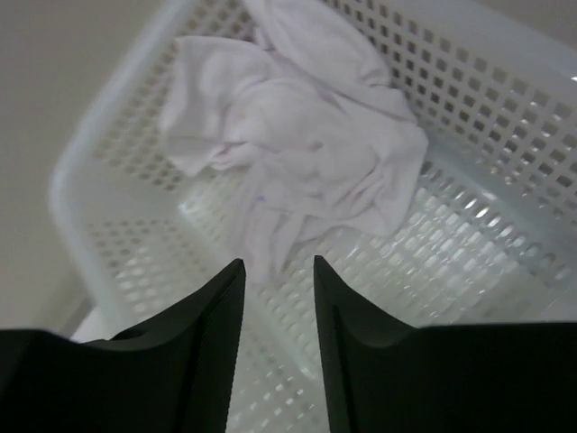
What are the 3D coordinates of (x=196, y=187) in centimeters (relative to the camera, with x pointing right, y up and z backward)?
(-8.9, 3.1, -33.8)

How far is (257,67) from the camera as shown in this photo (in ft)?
0.971

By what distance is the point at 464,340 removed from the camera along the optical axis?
3.3 cm

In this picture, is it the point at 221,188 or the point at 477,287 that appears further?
the point at 221,188

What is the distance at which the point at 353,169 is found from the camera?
11.19 inches

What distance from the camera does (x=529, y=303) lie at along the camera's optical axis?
0.725 feet

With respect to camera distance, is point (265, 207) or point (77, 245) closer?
point (77, 245)

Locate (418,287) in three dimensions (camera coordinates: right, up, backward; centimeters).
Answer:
(9.1, -4.8, -24.9)

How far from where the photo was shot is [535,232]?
0.727 feet

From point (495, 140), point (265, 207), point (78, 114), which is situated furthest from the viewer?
point (265, 207)

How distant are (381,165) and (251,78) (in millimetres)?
132

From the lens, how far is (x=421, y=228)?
0.836 feet

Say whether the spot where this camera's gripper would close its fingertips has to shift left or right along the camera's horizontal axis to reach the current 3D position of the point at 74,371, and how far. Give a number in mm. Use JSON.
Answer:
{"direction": "left", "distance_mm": 20}

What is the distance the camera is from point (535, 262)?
0.730 feet

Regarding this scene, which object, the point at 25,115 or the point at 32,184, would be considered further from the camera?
the point at 32,184

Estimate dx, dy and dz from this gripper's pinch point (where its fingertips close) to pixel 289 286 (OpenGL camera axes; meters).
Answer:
(0.005, -0.035, -0.140)

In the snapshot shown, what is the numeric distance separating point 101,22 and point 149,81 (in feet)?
0.153

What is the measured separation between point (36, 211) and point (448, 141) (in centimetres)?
32.6

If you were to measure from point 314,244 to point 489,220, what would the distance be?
0.128 meters

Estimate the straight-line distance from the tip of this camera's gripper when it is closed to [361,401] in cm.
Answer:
9.3

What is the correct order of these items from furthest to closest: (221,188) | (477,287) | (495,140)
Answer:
(221,188)
(477,287)
(495,140)

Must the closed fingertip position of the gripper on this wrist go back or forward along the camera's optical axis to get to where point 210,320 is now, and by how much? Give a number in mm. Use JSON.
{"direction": "back", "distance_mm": 59}

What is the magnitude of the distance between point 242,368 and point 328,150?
0.182m

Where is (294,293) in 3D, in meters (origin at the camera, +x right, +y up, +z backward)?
(0.004, -0.059, -0.286)

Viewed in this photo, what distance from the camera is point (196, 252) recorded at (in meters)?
0.315

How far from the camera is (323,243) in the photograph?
0.939ft

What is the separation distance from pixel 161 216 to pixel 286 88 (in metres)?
0.155
